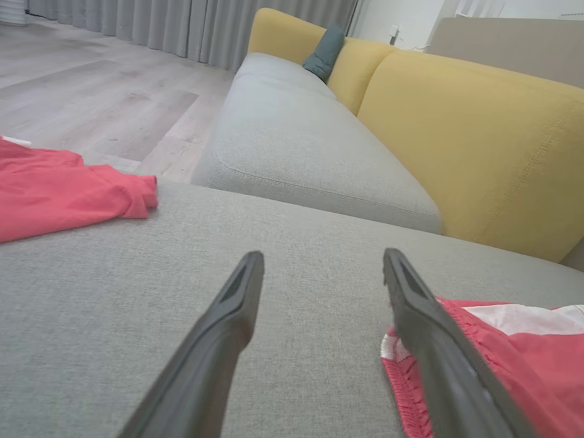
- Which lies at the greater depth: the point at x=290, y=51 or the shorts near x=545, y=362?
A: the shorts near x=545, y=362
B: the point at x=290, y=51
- B
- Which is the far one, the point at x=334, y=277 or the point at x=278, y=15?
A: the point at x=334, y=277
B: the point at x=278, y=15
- B
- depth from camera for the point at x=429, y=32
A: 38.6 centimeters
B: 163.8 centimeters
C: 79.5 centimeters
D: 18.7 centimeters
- B
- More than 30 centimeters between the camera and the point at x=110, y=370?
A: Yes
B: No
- B
